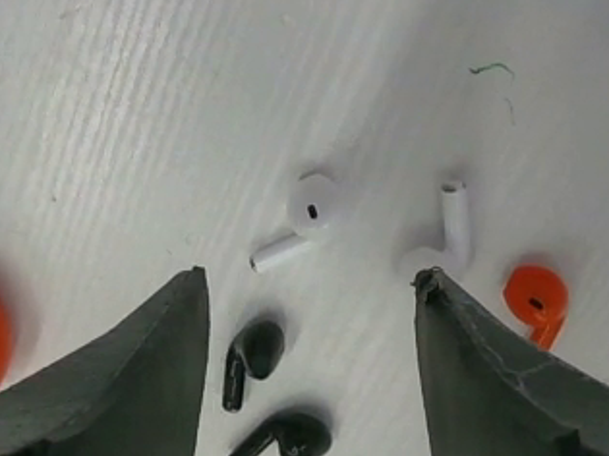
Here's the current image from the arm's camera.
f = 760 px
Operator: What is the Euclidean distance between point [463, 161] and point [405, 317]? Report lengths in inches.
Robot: about 1.8 in
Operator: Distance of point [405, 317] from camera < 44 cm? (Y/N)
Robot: Y
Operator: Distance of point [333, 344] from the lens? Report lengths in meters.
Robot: about 0.214 m
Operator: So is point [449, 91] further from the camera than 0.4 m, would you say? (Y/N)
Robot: N
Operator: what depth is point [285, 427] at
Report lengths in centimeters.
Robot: about 21.9 cm
